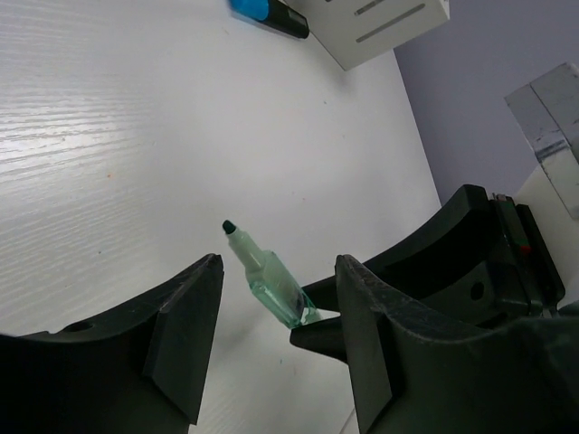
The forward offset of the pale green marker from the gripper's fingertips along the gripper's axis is 0.8 cm.
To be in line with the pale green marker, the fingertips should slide 0.3 cm left.
